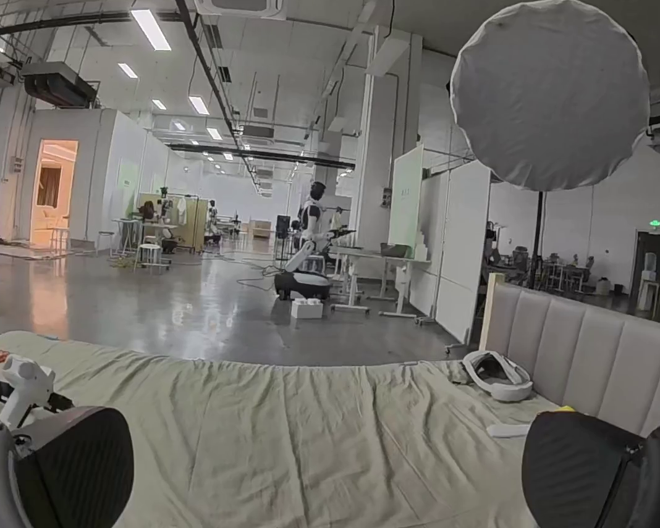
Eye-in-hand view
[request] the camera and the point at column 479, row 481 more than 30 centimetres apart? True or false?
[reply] true
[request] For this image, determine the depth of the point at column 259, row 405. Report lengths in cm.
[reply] The camera is 90.8 centimetres from the point at column 259, row 405.
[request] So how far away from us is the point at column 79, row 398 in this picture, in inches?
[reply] Close to 28.8 inches.
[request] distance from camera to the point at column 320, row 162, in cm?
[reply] The depth is 744.9 centimetres.
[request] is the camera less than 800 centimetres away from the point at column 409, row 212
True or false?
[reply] true
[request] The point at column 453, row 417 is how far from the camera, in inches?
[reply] I'd estimate 36.0 inches.
